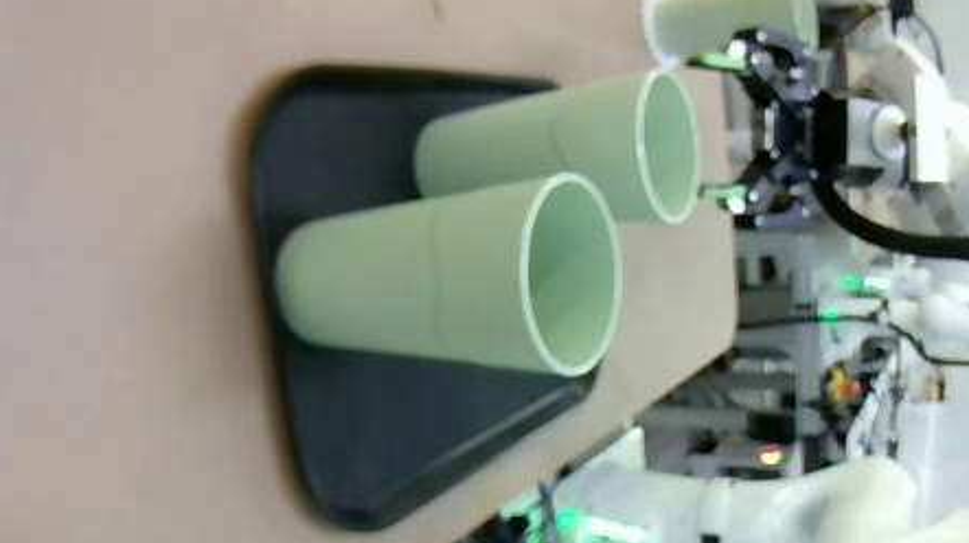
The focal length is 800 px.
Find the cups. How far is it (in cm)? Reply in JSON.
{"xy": [450, 270], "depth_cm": 32.0}
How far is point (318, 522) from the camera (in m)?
0.421
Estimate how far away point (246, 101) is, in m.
0.359
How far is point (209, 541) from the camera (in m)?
0.356
